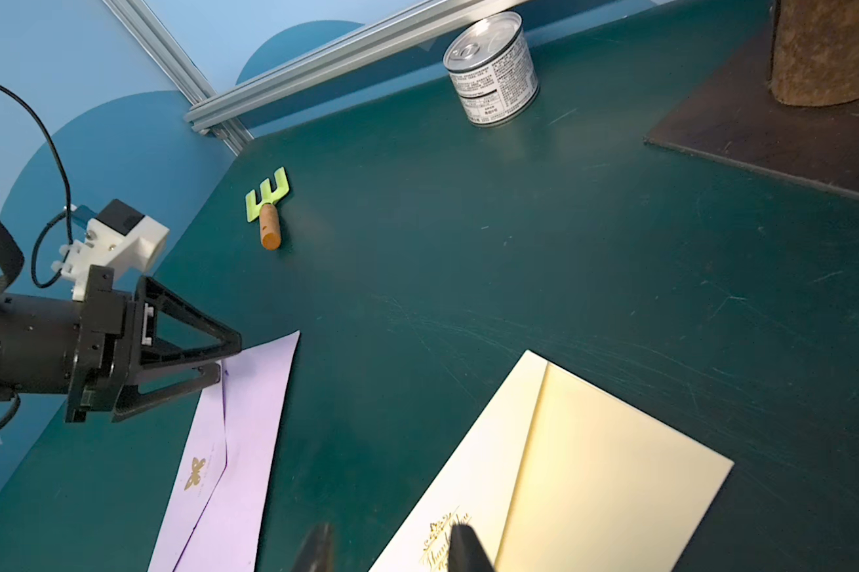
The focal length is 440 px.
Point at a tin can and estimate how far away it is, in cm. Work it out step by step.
Position in the image: (494, 69)
Edges: (474, 23), (515, 115)
Size in pixels = sqrt((515 - 474)^2 + (115 - 23)^2) = 101 px
Real size: about 10.2 cm
Distance = focal length * real size / size in pixels = 440 * 10.2 / 101 = 44.4 cm
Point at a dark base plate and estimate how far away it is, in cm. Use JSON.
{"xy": [838, 140], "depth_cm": 25.8}
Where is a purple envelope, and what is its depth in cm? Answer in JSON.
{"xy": [225, 515], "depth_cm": 33.5}
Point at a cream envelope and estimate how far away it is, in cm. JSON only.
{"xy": [599, 494], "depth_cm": 21.8}
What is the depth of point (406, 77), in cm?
59.2
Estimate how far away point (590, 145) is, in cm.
36.5
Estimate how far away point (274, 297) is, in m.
0.47
